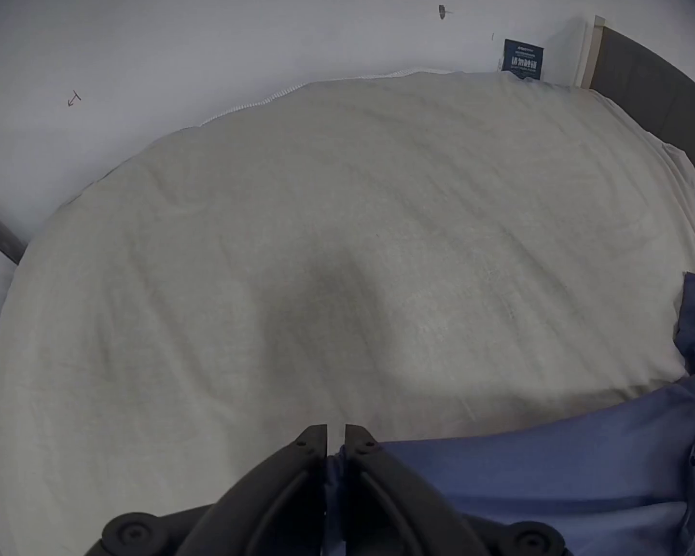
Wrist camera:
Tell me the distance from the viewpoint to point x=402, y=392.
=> 176mm.
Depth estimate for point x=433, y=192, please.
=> 281mm.
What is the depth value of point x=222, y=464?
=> 157mm.
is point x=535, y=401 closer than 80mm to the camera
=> Nope.
